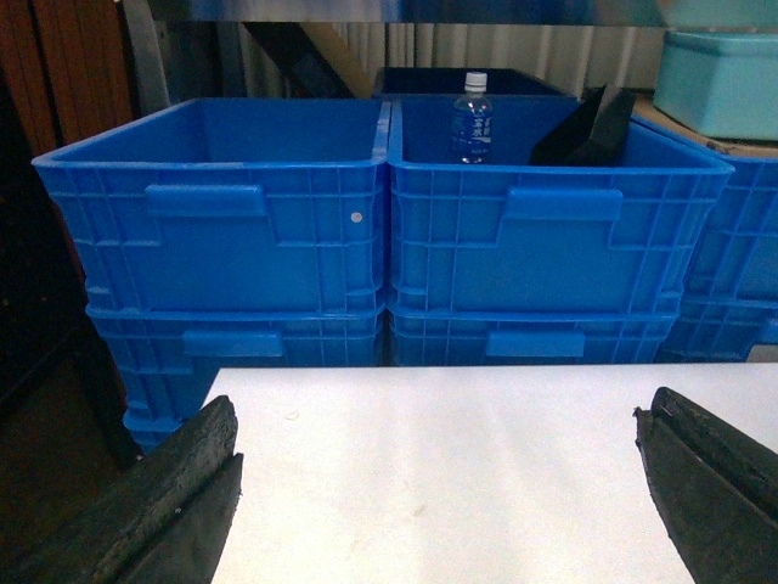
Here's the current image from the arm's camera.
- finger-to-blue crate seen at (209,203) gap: 384 millimetres
